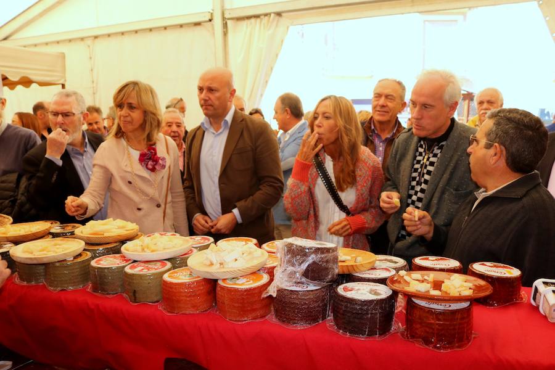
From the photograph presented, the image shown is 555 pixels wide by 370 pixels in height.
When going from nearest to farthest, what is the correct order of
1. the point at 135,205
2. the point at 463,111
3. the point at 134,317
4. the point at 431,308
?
1. the point at 431,308
2. the point at 134,317
3. the point at 135,205
4. the point at 463,111

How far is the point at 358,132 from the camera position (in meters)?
2.48

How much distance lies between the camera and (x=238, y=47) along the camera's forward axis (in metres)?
6.23

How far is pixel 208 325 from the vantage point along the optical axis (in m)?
1.44

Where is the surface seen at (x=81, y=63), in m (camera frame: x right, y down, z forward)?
(-3.64, -2.26, 7.52)

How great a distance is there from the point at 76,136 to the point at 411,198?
89.7 inches

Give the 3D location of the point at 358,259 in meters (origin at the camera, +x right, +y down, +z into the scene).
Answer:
(0.31, 0.29, 1.56)

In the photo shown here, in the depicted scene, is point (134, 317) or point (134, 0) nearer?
point (134, 317)

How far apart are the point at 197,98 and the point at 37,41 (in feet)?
12.3

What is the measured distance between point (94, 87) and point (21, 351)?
6583 millimetres

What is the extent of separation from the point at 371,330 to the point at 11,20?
9.68m

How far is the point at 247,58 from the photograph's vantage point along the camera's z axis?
20.4 feet

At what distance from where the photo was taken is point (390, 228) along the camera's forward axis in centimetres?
251

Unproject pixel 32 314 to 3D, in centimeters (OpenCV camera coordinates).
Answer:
(-109, 57, 180)

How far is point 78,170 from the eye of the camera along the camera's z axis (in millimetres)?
2838

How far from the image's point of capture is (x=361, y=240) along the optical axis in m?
2.56

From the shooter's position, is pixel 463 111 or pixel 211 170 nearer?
pixel 211 170

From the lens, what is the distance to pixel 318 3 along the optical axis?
5.56 m

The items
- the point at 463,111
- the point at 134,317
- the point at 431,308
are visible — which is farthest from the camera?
the point at 463,111

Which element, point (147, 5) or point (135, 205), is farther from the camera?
point (147, 5)

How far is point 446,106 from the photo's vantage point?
2275 mm

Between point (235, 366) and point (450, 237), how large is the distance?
1266mm

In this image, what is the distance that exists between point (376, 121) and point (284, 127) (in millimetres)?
1405
